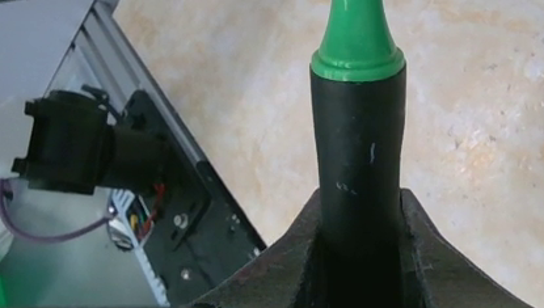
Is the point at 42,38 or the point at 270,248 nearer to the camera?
the point at 270,248

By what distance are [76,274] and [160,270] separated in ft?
0.549

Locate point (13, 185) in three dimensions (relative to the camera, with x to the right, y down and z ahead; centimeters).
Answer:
(-35.8, 4.2, 88.9)

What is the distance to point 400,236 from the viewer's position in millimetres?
106

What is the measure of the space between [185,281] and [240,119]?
6.20 inches

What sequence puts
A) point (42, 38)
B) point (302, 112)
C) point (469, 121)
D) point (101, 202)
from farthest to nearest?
point (42, 38)
point (101, 202)
point (302, 112)
point (469, 121)

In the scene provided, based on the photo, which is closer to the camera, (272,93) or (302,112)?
(302,112)

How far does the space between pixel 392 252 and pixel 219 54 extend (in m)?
0.510

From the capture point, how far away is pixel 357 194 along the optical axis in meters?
0.097

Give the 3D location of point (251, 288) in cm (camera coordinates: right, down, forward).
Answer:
(-0.3, 1.9, 8.5)

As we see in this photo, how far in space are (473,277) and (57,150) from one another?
48.3 centimetres

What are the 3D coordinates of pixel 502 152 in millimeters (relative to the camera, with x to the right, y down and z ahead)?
(149, 0, 348)

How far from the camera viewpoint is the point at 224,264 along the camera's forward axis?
1.729ft

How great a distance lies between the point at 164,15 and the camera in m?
0.688

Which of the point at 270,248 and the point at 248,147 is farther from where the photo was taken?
the point at 248,147

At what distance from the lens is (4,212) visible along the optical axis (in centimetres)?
84.5

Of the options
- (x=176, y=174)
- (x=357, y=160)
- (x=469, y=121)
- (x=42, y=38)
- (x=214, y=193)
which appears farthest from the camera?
(x=42, y=38)

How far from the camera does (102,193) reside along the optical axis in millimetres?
705

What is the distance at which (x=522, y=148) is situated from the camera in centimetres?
33.9

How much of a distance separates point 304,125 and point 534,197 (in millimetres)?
212

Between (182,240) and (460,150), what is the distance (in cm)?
30.2

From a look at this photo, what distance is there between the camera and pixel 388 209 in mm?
100

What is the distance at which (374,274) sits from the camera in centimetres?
10.5
